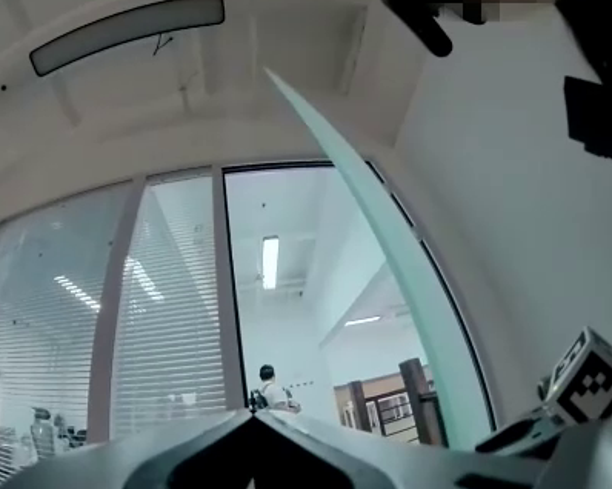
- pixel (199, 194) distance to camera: 108.2 cm
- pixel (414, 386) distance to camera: 167.9 cm
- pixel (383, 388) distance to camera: 357.3 cm
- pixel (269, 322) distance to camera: 409.5 cm
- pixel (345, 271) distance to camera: 316.8 cm
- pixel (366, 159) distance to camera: 147.2 cm
